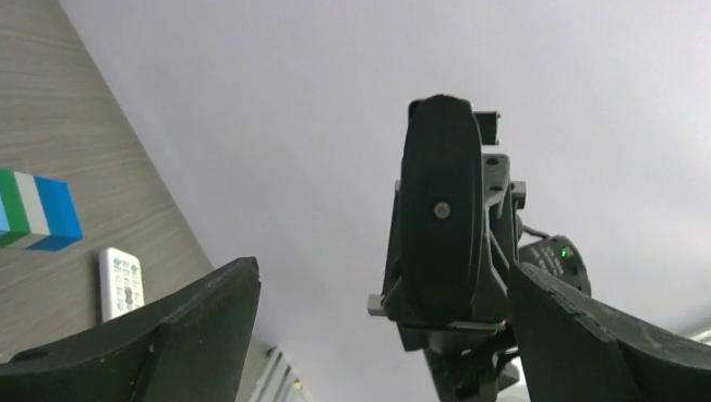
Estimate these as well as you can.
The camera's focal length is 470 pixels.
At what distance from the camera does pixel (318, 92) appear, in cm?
approximately 74.5 cm
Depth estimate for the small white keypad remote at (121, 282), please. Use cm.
approximately 53.2 cm
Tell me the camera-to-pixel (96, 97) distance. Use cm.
approximately 69.9 cm
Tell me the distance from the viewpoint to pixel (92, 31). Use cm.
approximately 74.7 cm
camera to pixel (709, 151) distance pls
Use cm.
approximately 72.2 cm
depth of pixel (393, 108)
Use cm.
approximately 74.3 cm
